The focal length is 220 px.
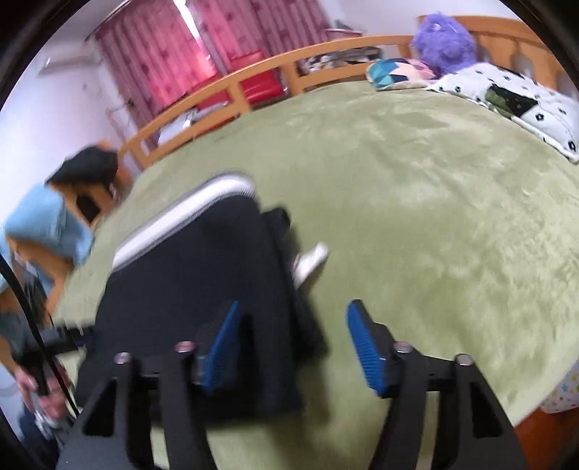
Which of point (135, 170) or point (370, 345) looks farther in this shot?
point (135, 170)

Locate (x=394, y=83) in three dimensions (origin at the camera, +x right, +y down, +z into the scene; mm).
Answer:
(399, -648, 646)

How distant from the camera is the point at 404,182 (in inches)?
10.59

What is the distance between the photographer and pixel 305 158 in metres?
0.419

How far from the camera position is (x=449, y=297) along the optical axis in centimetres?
15.2

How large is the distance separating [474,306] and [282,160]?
16.98 inches

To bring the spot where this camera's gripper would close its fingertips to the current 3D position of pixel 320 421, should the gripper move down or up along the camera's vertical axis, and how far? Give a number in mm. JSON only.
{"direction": "down", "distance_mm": 91}

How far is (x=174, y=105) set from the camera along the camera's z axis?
85.8cm

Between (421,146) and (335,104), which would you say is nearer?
(421,146)

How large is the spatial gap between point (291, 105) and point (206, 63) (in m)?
1.764

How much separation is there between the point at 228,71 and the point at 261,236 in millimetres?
2398

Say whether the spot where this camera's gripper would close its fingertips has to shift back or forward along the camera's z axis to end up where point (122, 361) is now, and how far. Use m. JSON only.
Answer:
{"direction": "back", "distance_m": 0.070}

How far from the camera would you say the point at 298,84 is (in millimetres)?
893

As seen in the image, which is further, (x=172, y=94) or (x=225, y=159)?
(x=172, y=94)

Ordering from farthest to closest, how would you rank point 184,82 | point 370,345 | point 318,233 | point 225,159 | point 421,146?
point 184,82
point 225,159
point 421,146
point 318,233
point 370,345

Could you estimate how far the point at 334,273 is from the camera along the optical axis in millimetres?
215

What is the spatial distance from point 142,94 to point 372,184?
2805mm

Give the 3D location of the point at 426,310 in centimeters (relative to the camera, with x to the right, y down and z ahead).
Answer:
(10.9, 5.2, 15.5)

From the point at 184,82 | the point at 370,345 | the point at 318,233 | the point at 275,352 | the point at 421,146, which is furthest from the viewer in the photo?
the point at 184,82

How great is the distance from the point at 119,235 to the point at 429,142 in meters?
0.885

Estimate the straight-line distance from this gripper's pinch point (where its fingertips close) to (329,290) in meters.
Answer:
0.081

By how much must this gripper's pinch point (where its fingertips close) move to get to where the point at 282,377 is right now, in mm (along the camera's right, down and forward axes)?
(-8, 43, -10)

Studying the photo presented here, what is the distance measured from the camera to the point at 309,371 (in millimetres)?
157

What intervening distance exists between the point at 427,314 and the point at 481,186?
0.206m

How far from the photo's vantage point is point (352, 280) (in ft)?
0.662

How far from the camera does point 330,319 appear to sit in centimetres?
18.3

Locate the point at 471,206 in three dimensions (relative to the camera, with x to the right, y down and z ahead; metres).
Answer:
(0.211, -0.047, 0.201)
